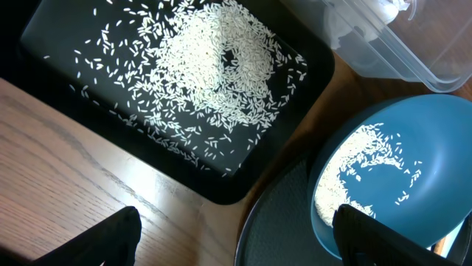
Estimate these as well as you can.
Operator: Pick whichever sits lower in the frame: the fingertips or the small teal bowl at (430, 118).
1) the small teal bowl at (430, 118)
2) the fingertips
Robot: 2) the fingertips
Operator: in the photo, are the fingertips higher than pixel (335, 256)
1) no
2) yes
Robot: 2) yes
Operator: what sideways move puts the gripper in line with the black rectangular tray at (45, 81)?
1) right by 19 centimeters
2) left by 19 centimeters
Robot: 2) left by 19 centimeters
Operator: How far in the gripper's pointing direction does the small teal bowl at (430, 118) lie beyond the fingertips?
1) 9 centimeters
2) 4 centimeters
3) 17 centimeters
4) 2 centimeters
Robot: 3) 17 centimeters
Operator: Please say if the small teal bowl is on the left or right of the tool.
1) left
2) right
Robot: 2) right
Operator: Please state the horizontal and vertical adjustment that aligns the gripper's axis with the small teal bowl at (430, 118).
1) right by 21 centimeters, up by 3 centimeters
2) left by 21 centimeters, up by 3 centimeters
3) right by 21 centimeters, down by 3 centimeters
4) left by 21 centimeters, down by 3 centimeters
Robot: 3) right by 21 centimeters, down by 3 centimeters
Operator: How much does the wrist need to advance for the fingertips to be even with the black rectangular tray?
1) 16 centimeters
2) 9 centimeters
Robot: 1) 16 centimeters
